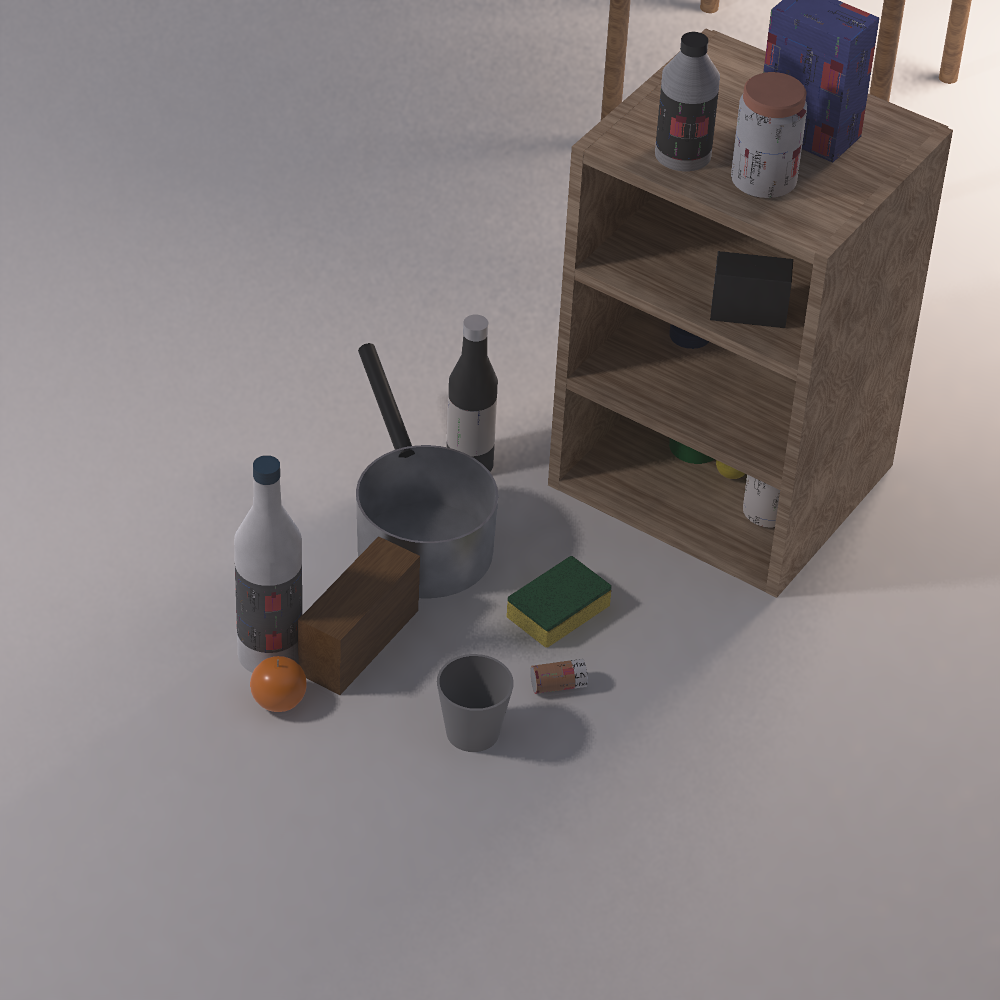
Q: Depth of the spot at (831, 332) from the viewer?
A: The depth is 330 centimetres.
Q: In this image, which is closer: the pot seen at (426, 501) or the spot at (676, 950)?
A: Should be the spot at (676, 950).
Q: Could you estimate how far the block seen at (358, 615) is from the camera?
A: Maybe 337 centimetres.
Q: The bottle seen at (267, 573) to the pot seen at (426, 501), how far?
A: The distance is about 38 centimetres.
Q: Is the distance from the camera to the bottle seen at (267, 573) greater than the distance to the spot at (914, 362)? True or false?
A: False
